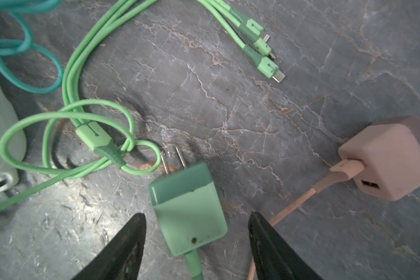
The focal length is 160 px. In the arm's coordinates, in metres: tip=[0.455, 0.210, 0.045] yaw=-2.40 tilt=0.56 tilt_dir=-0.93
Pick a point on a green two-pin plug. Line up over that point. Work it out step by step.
Green two-pin plug: pixel (187, 206)
Spot straight below the gripper: (195, 222)
Gap right in the picture ≈ -0.005 m
Gap up in the picture ≈ 0.008 m
Picture right, in the arm's axes = (cos(yaw), sin(yaw)) = (cos(-2.40), sin(-2.40)) = (-0.737, -0.675)
Picture up, in the arm's axes = (-sin(yaw), cos(yaw)) = (0.675, -0.737)
Move = gap right × picture right + gap up × picture up = -0.005 × (-0.737, -0.675) + 0.008 × (0.675, -0.737) = (0.009, -0.003) m
New position = tip + move = (0.455, 0.210) + (0.009, -0.003) = (0.464, 0.207) m
Length of the move = √(0.009² + (-0.003)²) = 0.009 m
Lined up to begin with (within 0.02 m)? 0.009 < 0.02, so yes
